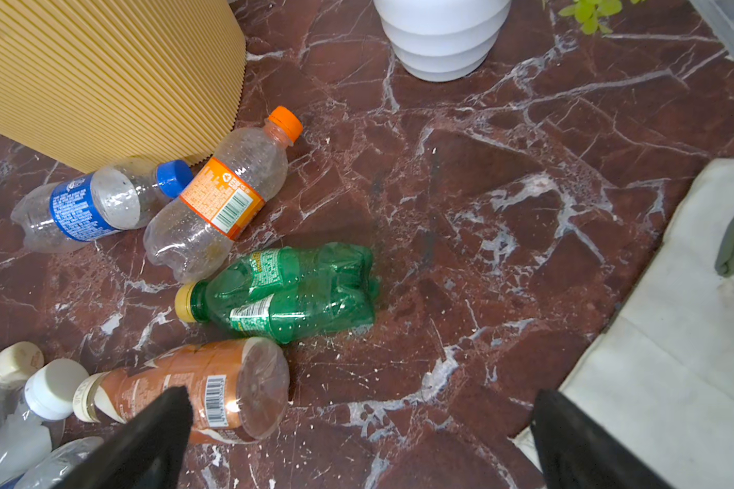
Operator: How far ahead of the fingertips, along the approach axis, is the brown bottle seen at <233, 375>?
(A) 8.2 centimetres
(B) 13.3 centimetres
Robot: (A) 8.2 centimetres
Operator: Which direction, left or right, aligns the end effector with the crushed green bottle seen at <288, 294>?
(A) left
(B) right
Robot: (A) left
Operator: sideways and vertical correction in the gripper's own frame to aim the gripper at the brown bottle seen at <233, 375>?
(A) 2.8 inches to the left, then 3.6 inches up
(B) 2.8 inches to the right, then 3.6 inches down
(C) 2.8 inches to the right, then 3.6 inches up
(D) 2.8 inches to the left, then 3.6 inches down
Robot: (D) 2.8 inches to the left, then 3.6 inches down
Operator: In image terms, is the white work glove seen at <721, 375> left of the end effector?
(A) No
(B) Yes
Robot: (A) No
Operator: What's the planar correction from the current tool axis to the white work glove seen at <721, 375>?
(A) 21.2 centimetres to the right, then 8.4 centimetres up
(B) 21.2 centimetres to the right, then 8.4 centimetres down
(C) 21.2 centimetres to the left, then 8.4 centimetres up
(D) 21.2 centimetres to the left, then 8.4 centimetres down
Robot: (B) 21.2 centimetres to the right, then 8.4 centimetres down
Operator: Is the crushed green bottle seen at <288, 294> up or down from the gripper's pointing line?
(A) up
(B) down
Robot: (B) down
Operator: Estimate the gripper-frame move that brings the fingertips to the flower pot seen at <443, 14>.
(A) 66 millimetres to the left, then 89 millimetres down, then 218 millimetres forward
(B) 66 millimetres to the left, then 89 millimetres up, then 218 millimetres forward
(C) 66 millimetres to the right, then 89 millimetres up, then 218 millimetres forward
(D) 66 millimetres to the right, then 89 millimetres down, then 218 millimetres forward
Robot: (C) 66 millimetres to the right, then 89 millimetres up, then 218 millimetres forward
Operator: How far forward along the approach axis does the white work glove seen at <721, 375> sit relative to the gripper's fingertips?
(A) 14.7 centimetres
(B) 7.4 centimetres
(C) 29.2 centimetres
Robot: (B) 7.4 centimetres
